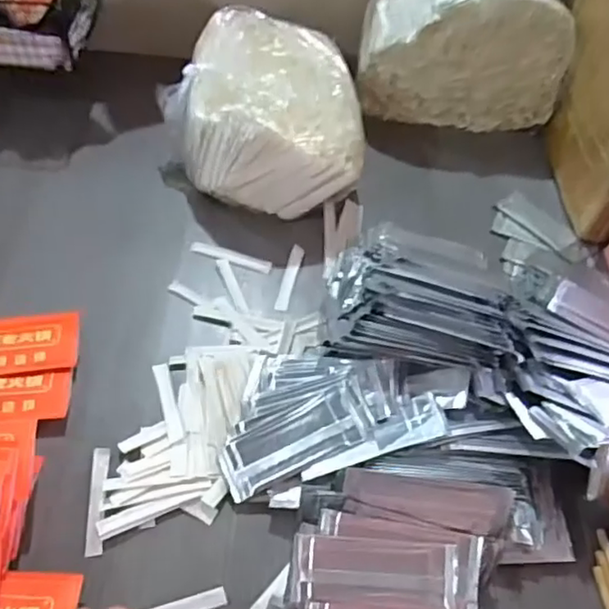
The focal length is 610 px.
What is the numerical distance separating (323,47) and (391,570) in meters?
0.615

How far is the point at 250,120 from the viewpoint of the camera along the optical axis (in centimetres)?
64.0

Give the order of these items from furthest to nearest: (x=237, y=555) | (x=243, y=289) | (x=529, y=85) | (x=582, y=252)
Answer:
(x=529, y=85), (x=582, y=252), (x=243, y=289), (x=237, y=555)

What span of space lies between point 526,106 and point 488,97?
0.166 ft

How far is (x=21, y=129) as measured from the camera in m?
0.766

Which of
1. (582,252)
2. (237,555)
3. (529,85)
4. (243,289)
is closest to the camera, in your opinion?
(237,555)

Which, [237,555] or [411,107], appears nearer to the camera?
[237,555]

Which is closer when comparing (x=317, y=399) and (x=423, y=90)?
(x=317, y=399)

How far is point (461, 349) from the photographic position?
0.508 m

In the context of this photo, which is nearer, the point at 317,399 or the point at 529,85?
the point at 317,399

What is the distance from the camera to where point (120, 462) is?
0.504 meters

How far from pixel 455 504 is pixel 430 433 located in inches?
2.26

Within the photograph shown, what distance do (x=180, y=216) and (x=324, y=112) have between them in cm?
19.5

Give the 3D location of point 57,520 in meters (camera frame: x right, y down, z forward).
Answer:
(-0.199, 0.174, 0.468)

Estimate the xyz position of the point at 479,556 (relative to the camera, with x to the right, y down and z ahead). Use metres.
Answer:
(0.132, 0.191, 0.446)

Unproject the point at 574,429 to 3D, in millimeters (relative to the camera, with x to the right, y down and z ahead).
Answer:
(210, 99, 472)

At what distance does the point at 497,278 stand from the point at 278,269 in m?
0.232

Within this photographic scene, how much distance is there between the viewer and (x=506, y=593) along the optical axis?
0.470 m

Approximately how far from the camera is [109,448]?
0.511 meters

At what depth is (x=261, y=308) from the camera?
631 mm

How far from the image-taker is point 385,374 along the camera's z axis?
0.515 m

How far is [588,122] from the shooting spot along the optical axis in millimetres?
730

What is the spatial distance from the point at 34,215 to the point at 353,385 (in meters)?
0.419
